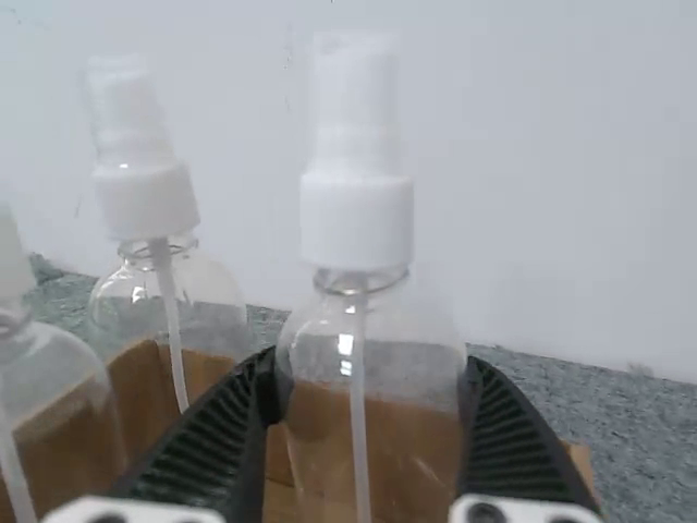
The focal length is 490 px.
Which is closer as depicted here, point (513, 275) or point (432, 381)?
point (432, 381)

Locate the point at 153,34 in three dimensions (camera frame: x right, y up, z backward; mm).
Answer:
(-130, 144, -311)

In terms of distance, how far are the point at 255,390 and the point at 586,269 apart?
0.753 feet

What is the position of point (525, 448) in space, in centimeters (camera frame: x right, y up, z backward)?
(2.9, -3.3, -8.7)

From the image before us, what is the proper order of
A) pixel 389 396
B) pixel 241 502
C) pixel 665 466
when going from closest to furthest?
pixel 241 502
pixel 389 396
pixel 665 466

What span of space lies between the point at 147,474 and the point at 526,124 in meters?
0.24

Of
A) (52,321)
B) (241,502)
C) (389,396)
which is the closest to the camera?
(241,502)

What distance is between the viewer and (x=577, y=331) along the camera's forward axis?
293 mm

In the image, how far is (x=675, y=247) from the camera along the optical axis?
0.850 feet

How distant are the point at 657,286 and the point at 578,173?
76 millimetres

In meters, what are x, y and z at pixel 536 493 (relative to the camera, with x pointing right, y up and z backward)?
(0.028, -0.036, -0.076)

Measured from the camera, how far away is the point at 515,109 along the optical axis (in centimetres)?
26.0

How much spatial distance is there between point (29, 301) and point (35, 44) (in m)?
0.18

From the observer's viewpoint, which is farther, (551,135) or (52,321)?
(52,321)

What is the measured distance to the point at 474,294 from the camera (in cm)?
30.6

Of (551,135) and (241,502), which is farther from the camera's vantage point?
(551,135)

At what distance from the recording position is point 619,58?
0.24 metres

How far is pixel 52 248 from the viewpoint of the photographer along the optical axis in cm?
41.3

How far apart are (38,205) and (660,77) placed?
1.438 feet

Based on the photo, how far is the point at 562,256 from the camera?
280 millimetres

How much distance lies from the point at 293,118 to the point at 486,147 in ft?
0.38

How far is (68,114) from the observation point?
1.170 feet

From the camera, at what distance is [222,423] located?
0.09m
